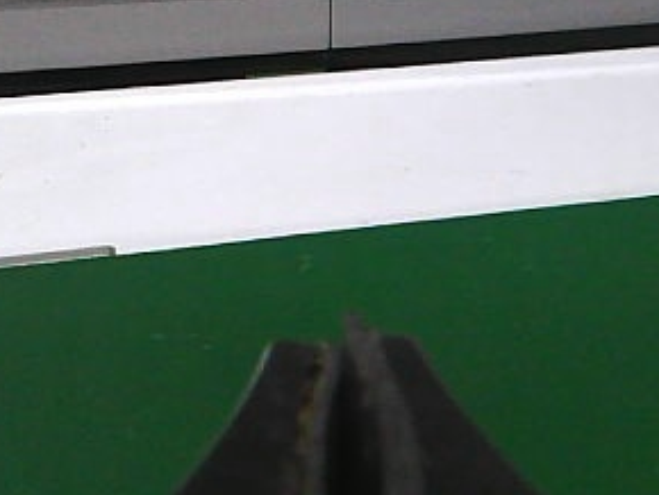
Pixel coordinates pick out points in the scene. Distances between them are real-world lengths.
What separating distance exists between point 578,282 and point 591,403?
0.170 ft

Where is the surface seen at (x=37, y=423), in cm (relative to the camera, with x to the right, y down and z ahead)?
(-9.3, 5.6, 36.3)

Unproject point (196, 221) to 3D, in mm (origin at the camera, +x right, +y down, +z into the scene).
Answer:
(-62, -12, 521)

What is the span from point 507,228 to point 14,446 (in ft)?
0.628

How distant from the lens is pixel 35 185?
1.761ft

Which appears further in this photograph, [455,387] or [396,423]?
[455,387]

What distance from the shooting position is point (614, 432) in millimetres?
360

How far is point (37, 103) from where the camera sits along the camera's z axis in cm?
58.0

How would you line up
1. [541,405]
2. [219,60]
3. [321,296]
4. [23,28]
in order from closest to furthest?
1. [541,405]
2. [321,296]
3. [23,28]
4. [219,60]

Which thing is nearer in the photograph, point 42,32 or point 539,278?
point 539,278

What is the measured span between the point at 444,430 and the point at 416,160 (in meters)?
0.458

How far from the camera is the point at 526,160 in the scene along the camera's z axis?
55.0 centimetres

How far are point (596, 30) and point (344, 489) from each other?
0.537 meters

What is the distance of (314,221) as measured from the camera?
20.51 inches

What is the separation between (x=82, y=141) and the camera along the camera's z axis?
0.559m

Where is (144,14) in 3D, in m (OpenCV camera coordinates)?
(-0.095, -0.120, 0.566)

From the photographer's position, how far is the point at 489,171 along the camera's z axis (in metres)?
0.545

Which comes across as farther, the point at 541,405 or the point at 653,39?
the point at 653,39

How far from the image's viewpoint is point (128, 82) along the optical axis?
596 mm

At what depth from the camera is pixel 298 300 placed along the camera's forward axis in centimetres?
39.8

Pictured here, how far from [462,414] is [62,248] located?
1.409 ft

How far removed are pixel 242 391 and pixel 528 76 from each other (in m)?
0.286

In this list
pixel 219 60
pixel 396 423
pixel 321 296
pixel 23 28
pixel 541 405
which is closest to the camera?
pixel 396 423
